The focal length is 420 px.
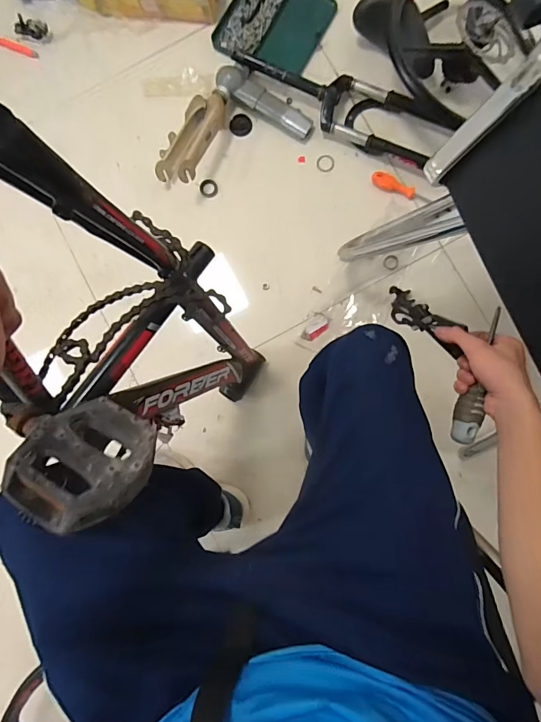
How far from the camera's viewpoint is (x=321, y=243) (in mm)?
1018

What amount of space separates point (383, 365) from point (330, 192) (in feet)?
2.262

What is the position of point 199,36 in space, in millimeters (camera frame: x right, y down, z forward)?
(-181, -822, 1057)

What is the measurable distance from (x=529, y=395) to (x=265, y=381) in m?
0.628

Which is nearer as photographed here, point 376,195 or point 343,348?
point 343,348

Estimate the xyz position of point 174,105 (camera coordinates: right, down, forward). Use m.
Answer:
(-0.243, -0.649, 1.058)

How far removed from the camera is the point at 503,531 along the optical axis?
0.389m

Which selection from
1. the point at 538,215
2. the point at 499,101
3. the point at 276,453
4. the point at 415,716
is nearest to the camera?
the point at 415,716

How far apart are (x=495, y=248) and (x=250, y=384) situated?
594 millimetres

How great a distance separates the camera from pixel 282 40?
104.6 cm

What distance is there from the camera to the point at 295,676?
39.2 centimetres

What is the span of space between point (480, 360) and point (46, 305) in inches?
38.45

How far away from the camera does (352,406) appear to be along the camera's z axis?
47.6 cm

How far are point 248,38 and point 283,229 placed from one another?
0.502 m

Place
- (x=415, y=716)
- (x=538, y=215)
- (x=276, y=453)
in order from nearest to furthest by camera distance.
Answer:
(x=415, y=716), (x=538, y=215), (x=276, y=453)

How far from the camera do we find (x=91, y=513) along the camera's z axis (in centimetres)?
26.8

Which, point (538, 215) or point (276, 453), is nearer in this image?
point (538, 215)

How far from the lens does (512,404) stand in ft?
1.419

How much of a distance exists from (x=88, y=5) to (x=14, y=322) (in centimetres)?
122.0

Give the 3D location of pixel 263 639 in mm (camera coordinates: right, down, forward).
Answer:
(-7, 298, 446)

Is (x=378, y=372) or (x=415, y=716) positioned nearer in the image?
(x=415, y=716)

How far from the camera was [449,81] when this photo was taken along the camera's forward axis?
1002mm

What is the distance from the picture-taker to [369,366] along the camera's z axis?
1.560ft
